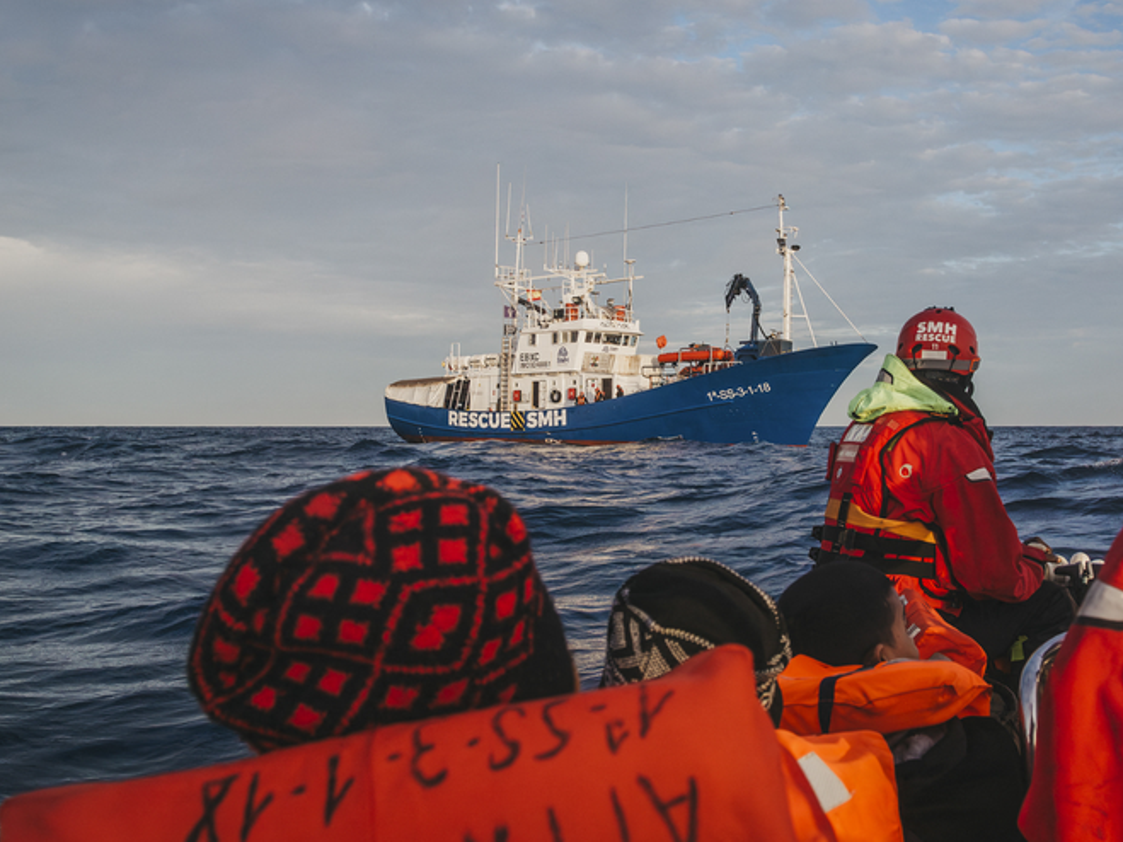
**Tell me if the rescuer in orange jacket at (936, 495) would slide into a 0.3 metres opening without touching the sides.**
No

**Give me the range from the camera to the orange life vest at (878, 696). In meters, please.**
Approx. 1.75 metres

**Can you measure the orange life vest at (878, 696) to the rescuer in orange jacket at (936, 495) in meters?**
Approx. 0.98 metres

**I want to know how far the rescuer in orange jacket at (936, 495) is from the camera. In meters, please.**
Approx. 2.63 metres

